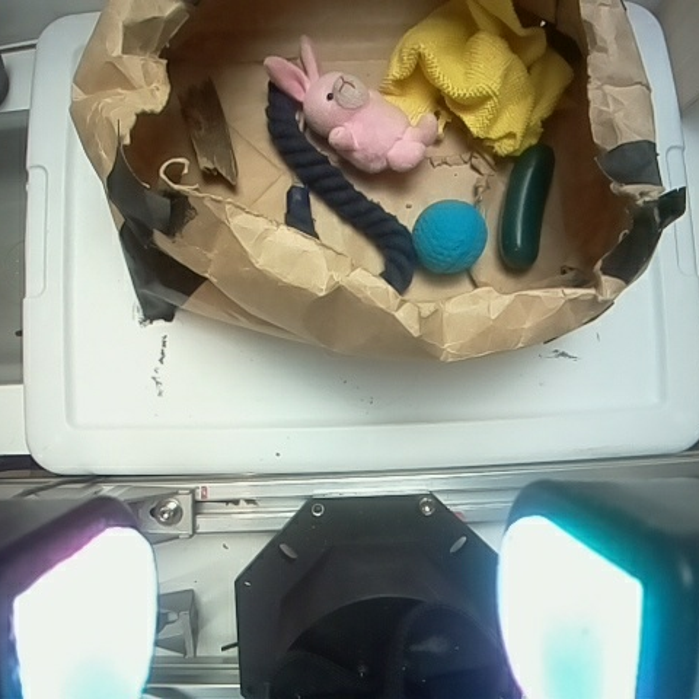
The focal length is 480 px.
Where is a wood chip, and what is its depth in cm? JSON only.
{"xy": [211, 133], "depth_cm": 27.8}
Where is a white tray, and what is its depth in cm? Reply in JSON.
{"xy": [348, 423], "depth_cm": 27.9}
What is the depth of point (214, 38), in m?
0.289
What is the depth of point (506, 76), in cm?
25.4
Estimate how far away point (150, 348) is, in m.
0.284
